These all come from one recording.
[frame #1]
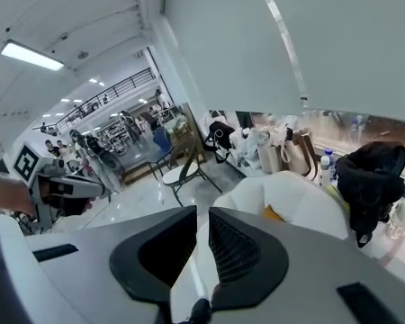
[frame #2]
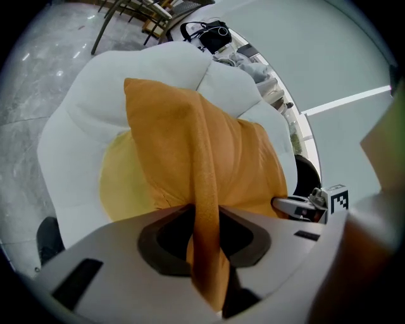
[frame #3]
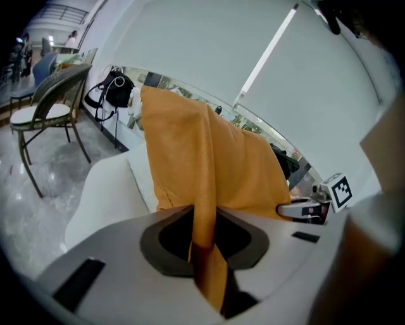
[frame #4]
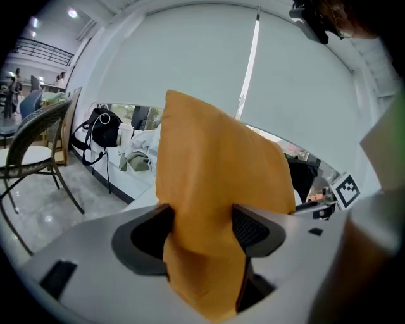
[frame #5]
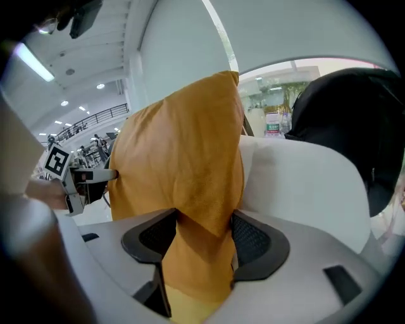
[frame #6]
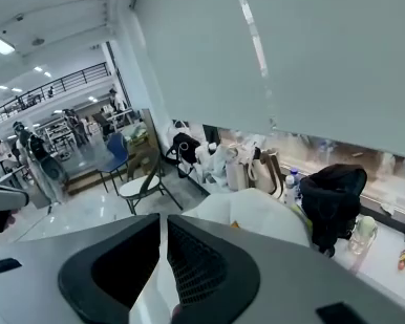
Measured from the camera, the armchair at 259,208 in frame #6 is 80 centimeters away.
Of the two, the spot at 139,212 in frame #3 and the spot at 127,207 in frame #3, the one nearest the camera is the spot at 127,207 in frame #3.
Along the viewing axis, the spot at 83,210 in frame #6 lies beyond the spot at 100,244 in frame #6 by 176 centimeters.
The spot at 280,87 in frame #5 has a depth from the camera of 35 centimeters.
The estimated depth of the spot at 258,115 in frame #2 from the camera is 32 centimeters.
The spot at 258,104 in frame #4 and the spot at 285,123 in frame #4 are 23 centimeters apart.
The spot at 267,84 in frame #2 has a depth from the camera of 36 centimeters.
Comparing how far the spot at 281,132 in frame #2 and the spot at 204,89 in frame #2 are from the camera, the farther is the spot at 281,132 in frame #2.
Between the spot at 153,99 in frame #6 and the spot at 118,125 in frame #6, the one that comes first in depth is the spot at 153,99 in frame #6.
